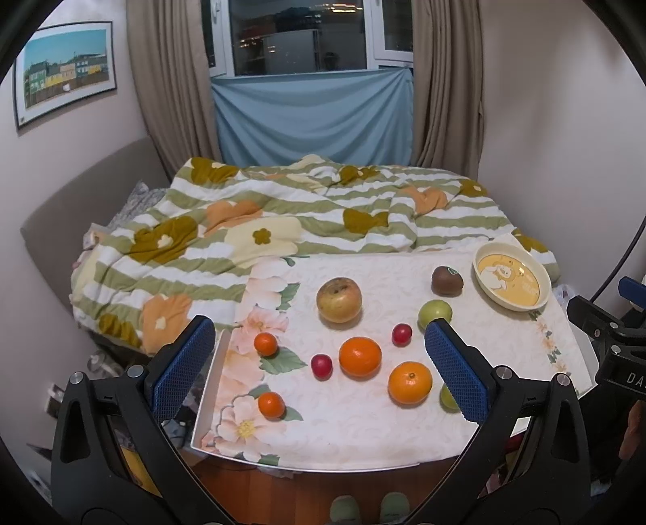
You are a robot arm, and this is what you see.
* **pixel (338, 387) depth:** 30.4 centimetres
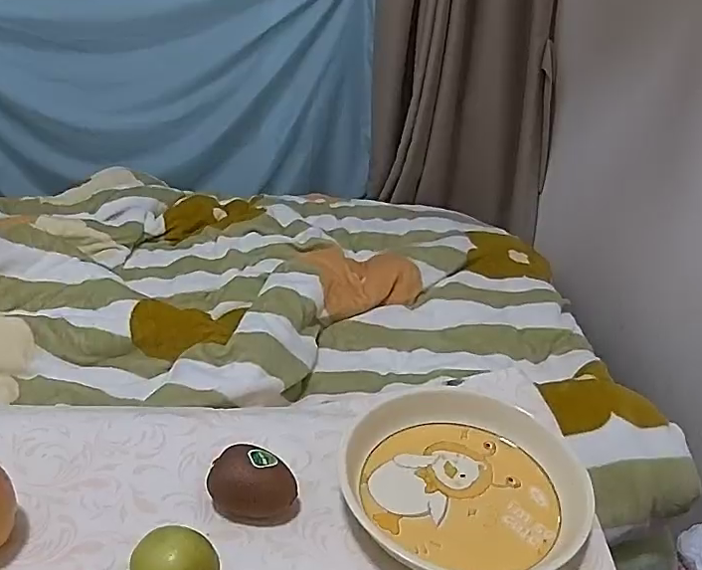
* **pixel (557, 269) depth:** 144.8 centimetres
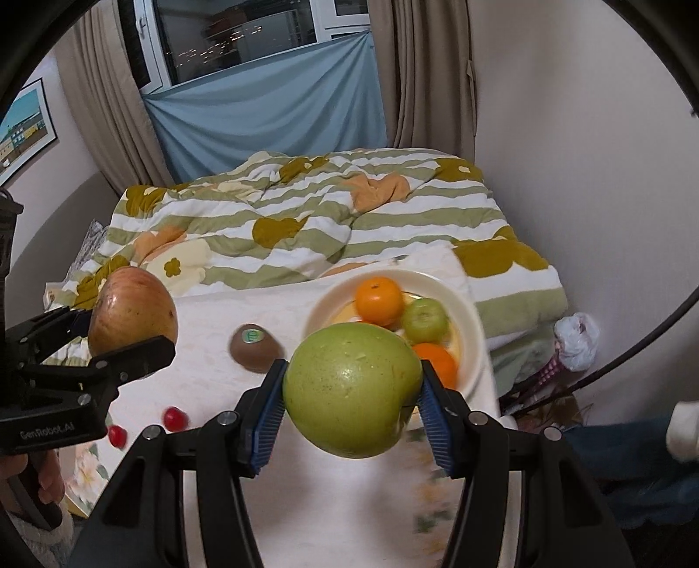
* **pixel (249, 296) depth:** 38.7 centimetres
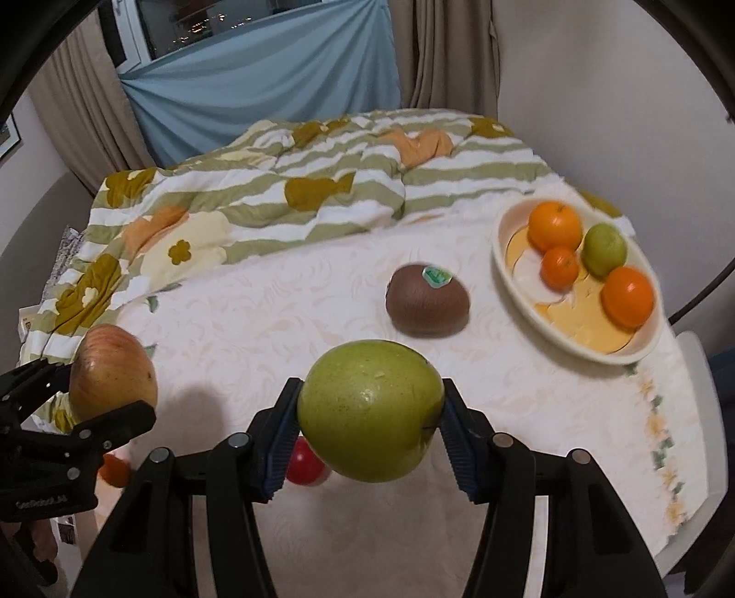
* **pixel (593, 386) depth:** 17.1 centimetres
